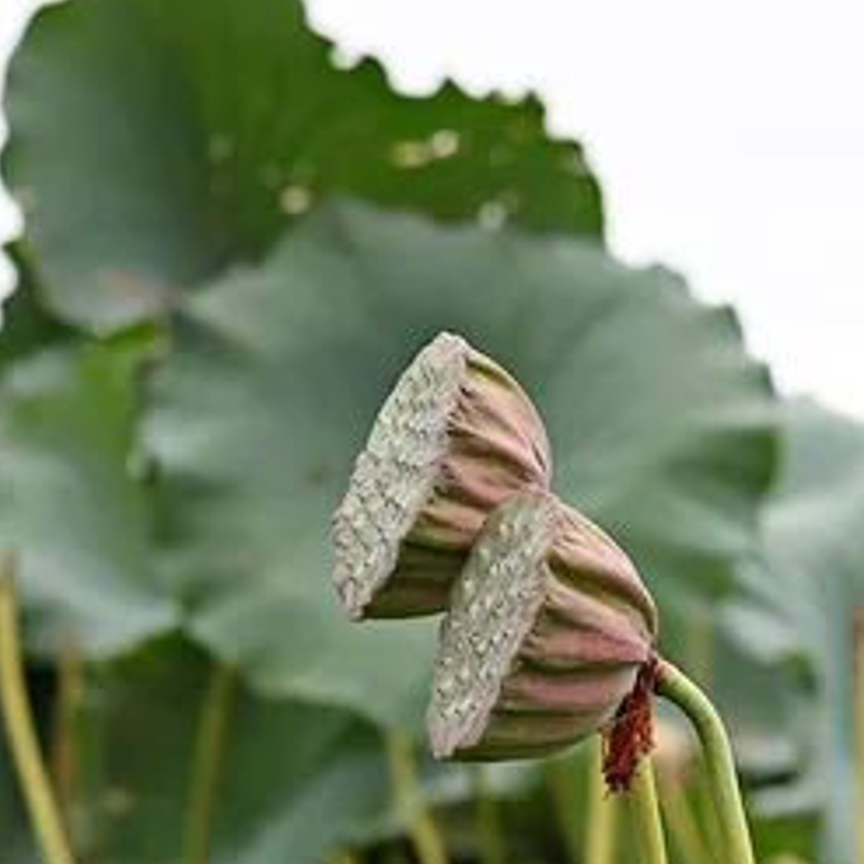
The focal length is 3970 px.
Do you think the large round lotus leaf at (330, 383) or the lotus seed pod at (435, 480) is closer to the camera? The lotus seed pod
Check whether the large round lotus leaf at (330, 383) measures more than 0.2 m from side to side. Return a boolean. True
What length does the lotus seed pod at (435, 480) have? About 0.09 m
